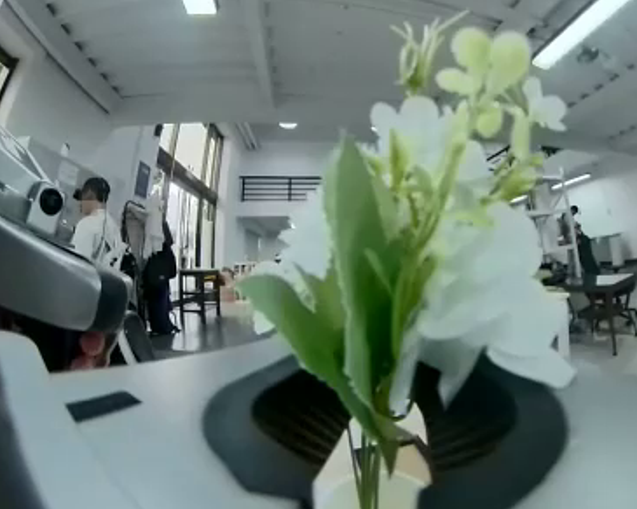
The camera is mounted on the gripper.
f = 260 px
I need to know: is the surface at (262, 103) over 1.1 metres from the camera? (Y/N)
Y
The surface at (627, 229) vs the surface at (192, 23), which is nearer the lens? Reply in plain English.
Of the surface at (627, 229) and the surface at (192, 23), the one in front from the camera's view is the surface at (192, 23).
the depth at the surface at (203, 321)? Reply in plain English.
The surface at (203, 321) is at a depth of 4.09 metres.
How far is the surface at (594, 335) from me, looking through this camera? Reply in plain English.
The depth of the surface at (594, 335) is 1.95 metres.
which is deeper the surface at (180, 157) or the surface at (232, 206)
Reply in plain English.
In terms of distance to the camera, between the surface at (180, 157) and the surface at (232, 206) the larger belongs to the surface at (232, 206).
